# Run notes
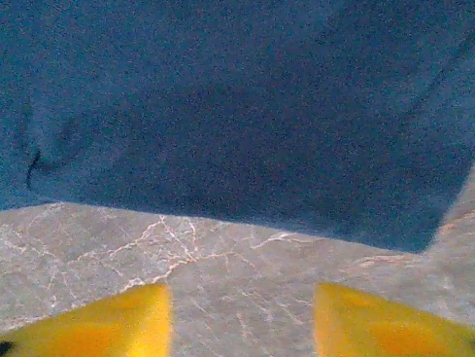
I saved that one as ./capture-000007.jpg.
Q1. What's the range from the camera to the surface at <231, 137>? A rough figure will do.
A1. It's about 12 cm away.

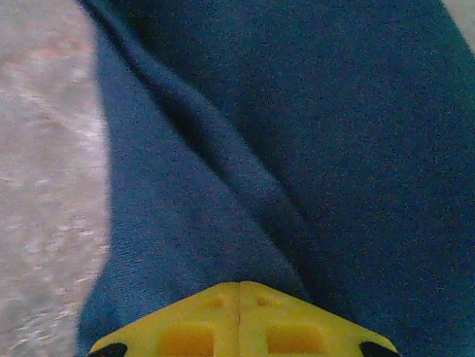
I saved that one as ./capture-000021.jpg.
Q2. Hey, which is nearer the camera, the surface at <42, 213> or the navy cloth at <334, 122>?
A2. It looks like the navy cloth at <334, 122> is nearer.

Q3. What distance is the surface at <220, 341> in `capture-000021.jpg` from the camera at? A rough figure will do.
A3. About 7 cm from the camera.

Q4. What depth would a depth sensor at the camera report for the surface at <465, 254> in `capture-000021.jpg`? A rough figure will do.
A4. Looks like 8 cm.

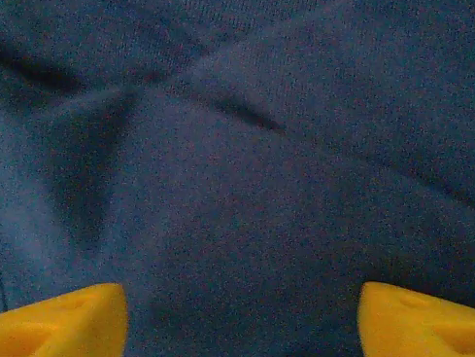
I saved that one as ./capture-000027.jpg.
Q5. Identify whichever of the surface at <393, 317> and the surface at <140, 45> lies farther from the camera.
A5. The surface at <140, 45> is further away.

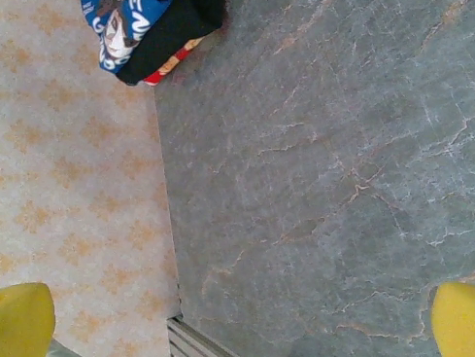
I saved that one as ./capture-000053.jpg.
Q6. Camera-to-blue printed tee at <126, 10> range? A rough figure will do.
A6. The blue printed tee at <126, 10> sits about 47 cm away.

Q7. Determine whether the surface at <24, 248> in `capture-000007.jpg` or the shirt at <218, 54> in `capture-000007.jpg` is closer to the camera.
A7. Going with the shirt at <218, 54> in `capture-000007.jpg`.

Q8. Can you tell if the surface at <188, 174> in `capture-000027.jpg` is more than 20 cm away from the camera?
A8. No.

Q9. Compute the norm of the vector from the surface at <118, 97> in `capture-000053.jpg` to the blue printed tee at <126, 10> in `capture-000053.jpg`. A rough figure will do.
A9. About 30 cm, straight-line.

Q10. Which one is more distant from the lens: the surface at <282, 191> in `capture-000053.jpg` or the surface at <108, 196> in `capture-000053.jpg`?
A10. The surface at <108, 196> in `capture-000053.jpg`, it's more distant.

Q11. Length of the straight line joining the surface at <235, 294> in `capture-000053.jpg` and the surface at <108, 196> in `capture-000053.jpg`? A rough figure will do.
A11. It comes to 34 cm.

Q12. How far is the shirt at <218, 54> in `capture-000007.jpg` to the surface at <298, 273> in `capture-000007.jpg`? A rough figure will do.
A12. Estimated: 8 cm.

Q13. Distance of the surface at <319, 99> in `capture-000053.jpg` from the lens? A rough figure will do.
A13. It's roughly 35 cm from the lens.

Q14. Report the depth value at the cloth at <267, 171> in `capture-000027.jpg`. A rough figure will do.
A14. 9 cm.

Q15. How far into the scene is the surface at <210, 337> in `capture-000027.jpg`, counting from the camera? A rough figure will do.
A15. 10 cm.

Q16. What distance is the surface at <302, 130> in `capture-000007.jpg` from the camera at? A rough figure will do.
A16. Approximately 12 cm.

